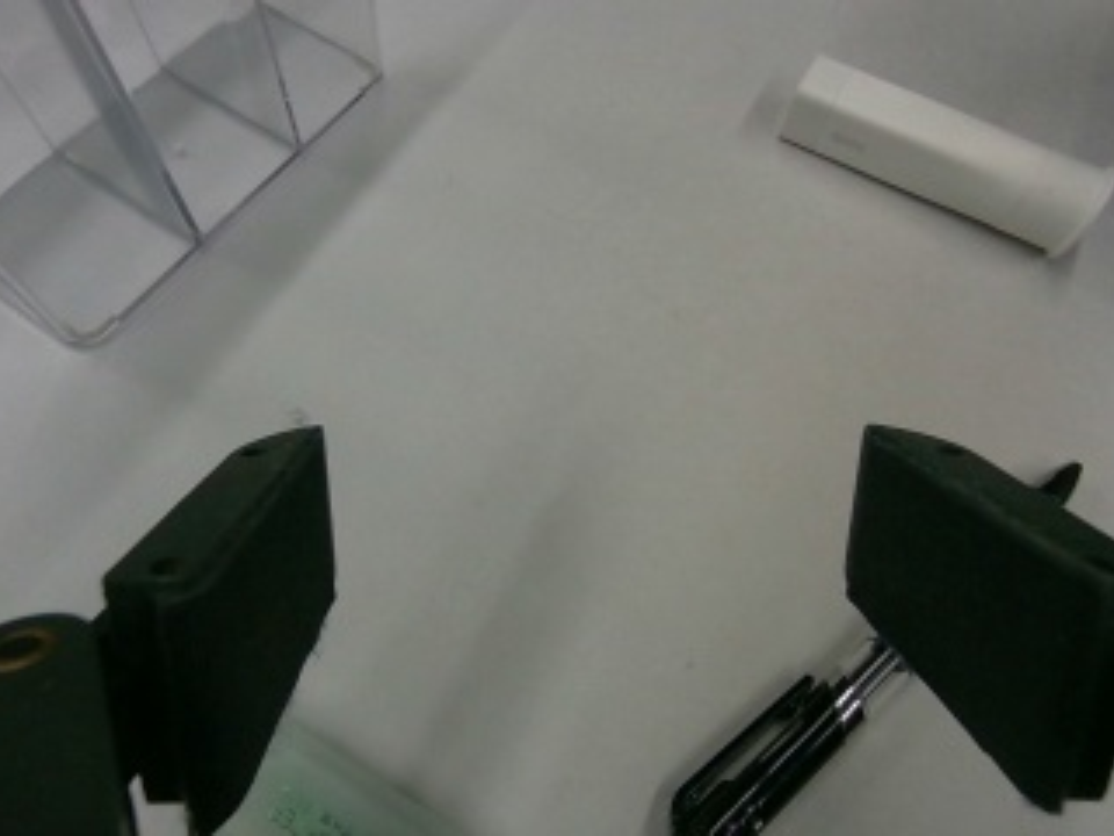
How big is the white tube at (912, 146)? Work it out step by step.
Physical size ~ 8.7 cm
Endpoints: (795, 101), (1094, 216)
Size in pixels = sqrt((1094 - 795)**2 + (216 - 101)**2) = 320 px
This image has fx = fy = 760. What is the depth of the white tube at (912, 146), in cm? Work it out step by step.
Distance = focal length * physical size / size in pixels = 760 * 8.7 / 320 = 20.7 cm
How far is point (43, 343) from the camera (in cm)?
19.6
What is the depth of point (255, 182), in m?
0.220
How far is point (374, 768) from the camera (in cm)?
15.8
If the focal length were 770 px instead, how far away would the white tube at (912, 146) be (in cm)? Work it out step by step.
Distance = focal length * physical size / size in pixels = 770 * 8.7 / 320 = 20.9 cm
